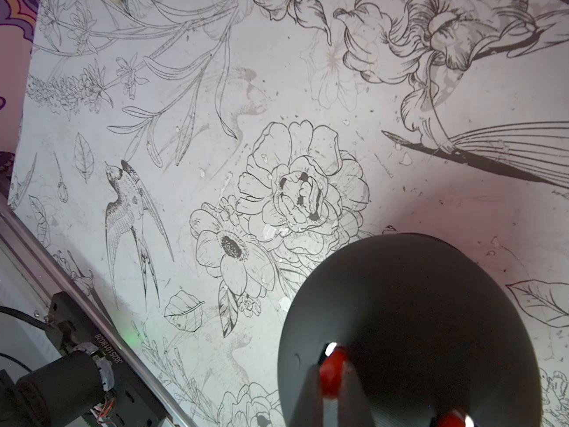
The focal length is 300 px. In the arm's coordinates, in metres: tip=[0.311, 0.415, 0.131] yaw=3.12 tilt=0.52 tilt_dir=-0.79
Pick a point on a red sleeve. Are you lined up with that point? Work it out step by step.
Red sleeve: at (333, 380)
Where the gripper would land: (341, 364)
Offset right in the image ≈ 0.003 m
Offset up in the image ≈ 0.003 m
Image right, in the arm's axes = (cos(yaw), sin(yaw)) = (cos(3.12), sin(3.12)) = (-1.000, 0.022)
Image up, in the arm's axes = (-sin(yaw), cos(yaw)) = (-0.022, -1.000)
Move = offset right × image right + offset up × image up = 0.003 × (-1.000, 0.022) + 0.003 × (-0.022, -1.000) = (-0.003, -0.003) m
New position = tip + move = (0.311, 0.415) + (-0.003, -0.003) = (0.308, 0.412) m
Length of the move = √((-0.003)² + (-0.003)²) = 0.004 m
Lined up (within 0.02 m)? 0.004 < 0.02, so yes
